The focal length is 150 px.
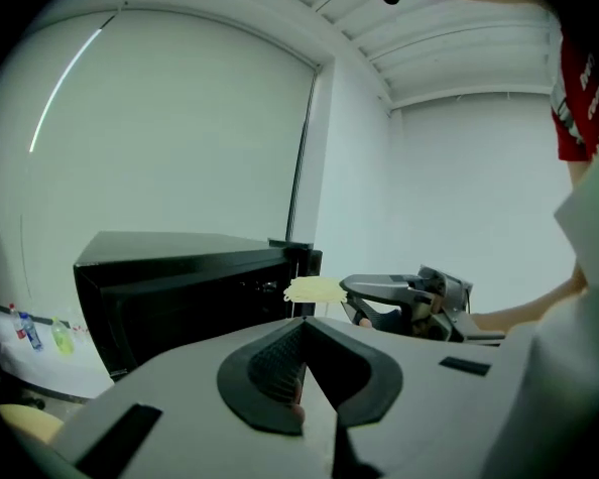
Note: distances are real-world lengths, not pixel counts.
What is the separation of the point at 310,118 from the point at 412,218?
4.304 feet

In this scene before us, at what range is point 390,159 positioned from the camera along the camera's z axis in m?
1.436

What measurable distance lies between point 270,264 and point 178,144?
0.837 meters

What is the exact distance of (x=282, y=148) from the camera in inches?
37.90

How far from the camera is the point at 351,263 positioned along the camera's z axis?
1.150 metres

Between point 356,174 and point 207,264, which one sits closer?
point 207,264

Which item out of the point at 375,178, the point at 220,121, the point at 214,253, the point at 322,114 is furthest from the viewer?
the point at 375,178

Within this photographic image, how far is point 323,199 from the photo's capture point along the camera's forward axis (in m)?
0.911

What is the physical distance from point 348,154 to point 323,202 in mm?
454

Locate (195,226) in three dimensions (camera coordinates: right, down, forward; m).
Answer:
(-0.556, -0.072, 0.721)

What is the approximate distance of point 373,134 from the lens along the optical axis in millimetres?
1197

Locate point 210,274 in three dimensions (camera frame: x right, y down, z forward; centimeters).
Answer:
(-11.3, 4.4, 17.4)

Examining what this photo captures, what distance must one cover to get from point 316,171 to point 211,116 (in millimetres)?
715

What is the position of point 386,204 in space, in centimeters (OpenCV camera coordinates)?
(89.6, -36.8, 142.7)

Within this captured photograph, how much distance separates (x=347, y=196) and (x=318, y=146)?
1.302 feet

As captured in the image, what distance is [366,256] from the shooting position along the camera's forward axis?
1281 millimetres

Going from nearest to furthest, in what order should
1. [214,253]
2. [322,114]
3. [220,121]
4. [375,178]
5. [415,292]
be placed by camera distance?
[415,292] → [214,253] → [220,121] → [322,114] → [375,178]

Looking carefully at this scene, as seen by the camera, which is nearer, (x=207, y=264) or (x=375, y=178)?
(x=207, y=264)

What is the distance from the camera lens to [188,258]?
147 mm

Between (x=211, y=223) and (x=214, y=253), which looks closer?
(x=214, y=253)

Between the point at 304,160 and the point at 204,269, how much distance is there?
1086 millimetres

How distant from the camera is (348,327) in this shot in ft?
0.284

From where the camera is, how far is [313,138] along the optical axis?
986 millimetres
